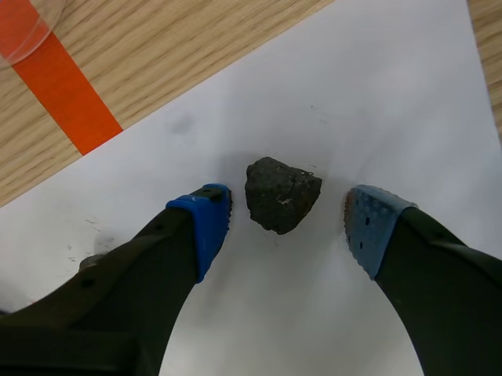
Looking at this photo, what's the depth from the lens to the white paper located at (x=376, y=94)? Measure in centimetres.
Maybe 10.0 centimetres.
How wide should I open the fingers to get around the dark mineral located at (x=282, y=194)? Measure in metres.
Approximately 0.024 metres.
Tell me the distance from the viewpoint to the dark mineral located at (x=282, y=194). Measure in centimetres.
About 9.8 centimetres from the camera.
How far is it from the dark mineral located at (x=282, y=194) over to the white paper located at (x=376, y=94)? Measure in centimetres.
My estimate is 4.5 centimetres.
